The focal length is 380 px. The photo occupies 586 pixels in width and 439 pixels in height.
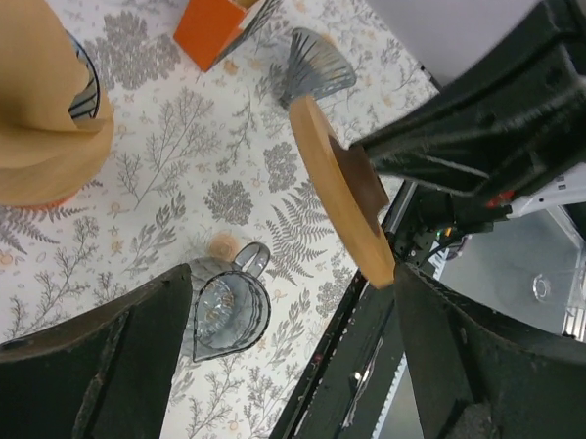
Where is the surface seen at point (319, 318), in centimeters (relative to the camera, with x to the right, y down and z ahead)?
(3.6, 13.3, 51.4)

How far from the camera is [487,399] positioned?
0.252 ft

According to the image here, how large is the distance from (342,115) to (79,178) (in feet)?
1.355

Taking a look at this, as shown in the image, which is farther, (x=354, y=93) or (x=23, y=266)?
(x=354, y=93)

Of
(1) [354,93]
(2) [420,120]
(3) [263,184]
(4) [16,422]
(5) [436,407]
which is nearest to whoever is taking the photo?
(4) [16,422]

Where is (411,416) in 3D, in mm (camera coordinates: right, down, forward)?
(177, 294, 566)

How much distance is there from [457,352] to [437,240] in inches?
22.78

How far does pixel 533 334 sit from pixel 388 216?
54.1cm

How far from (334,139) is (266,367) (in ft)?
1.147

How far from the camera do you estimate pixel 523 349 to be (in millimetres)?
66

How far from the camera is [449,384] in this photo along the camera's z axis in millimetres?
95

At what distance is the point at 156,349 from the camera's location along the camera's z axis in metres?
0.111

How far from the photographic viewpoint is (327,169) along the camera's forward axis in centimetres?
17.5

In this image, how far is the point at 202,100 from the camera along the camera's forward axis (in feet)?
1.565

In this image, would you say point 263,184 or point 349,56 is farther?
point 349,56

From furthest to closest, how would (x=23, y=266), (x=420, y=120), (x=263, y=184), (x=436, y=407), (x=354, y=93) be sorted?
(x=354, y=93) > (x=263, y=184) > (x=23, y=266) > (x=420, y=120) > (x=436, y=407)

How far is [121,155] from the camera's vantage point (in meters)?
0.420

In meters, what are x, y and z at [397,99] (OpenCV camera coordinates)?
(0.180, -0.207, 0.657)

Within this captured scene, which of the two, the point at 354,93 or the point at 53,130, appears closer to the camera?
the point at 53,130

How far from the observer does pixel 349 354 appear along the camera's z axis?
1.733 ft

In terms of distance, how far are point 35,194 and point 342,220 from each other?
21.0cm

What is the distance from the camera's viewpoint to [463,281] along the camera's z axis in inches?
26.31

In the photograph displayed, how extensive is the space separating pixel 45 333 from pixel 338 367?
0.483 meters
